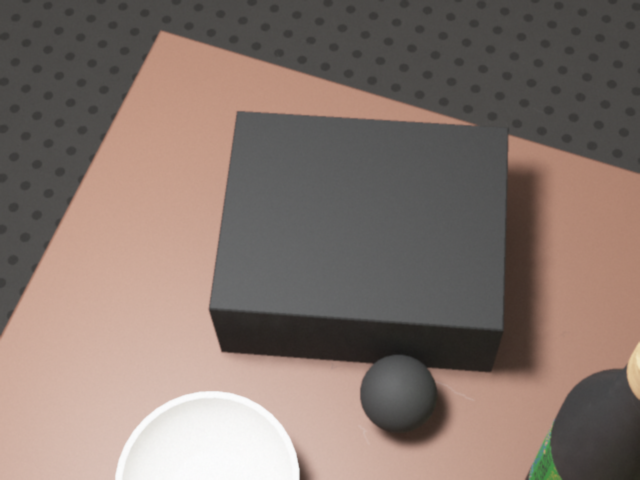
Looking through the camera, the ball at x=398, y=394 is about 62.9 cm away.
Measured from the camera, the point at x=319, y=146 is 66.8 cm away.
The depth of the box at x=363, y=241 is 64.1 cm.
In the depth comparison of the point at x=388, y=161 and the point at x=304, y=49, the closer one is the point at x=388, y=161.
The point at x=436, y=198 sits 65.1 cm from the camera.
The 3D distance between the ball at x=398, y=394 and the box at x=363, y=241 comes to 8.5 cm.
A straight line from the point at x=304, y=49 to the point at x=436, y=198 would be 88.8 cm long.
